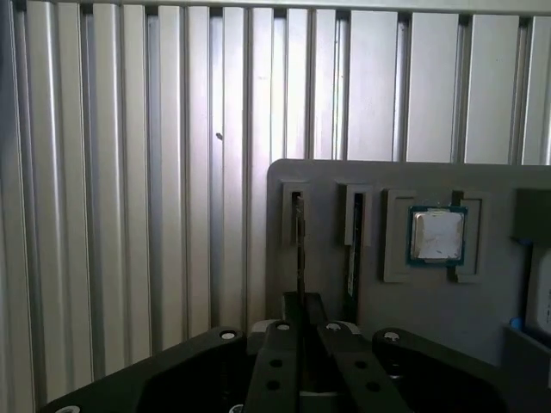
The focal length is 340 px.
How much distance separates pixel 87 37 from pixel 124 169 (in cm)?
8.4

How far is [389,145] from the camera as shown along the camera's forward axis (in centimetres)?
21.9

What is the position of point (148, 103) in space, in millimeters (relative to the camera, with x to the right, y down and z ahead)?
(-80, -67, 213)

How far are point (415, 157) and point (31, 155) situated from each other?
0.805 feet

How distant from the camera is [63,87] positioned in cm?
21.0

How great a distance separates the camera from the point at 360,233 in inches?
7.95

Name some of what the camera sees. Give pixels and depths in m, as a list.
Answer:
- desk [130,172]: 0.216 m
- grey holder [344,176]: 0.211 m

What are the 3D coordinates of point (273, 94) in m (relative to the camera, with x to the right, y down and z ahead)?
(-0.002, -0.074, 0.215)

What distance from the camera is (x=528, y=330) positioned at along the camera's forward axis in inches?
8.49

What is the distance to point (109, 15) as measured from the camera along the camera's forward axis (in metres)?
0.21

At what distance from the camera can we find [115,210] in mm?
218

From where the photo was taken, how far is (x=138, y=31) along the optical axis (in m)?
0.21

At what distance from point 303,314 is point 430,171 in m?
0.13

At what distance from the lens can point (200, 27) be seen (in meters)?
0.21

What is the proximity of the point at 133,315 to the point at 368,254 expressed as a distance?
0.16m
